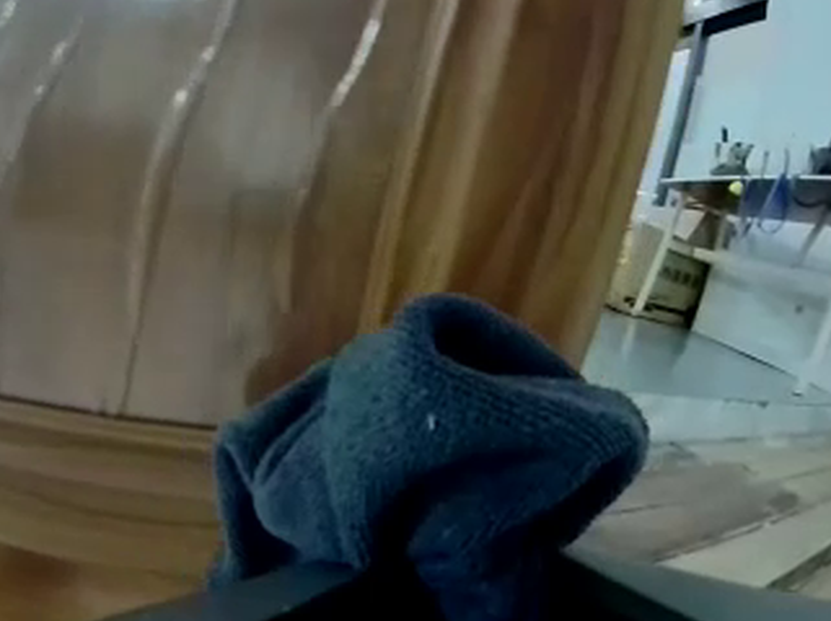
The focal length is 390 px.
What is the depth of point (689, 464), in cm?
69.1
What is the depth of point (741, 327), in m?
1.853
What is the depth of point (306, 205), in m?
0.080
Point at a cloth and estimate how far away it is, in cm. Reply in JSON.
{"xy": [443, 448], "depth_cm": 6.7}
